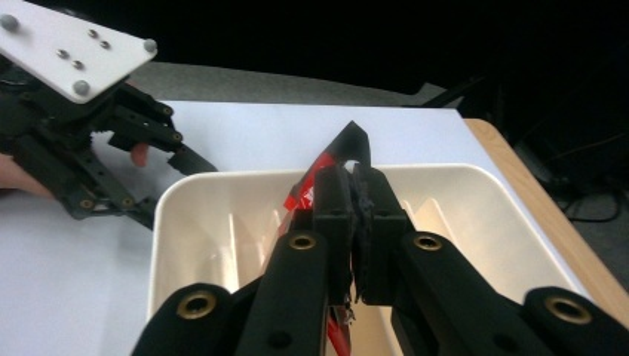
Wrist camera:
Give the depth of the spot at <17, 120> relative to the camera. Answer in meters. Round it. 0.18 meters
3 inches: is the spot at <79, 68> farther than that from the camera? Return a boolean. True
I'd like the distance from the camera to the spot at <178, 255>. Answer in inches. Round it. 8 inches
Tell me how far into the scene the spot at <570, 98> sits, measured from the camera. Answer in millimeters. 1081 millimeters
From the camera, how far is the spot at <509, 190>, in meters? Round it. 0.38 meters
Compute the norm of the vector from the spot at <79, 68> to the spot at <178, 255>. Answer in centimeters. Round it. 12 centimeters
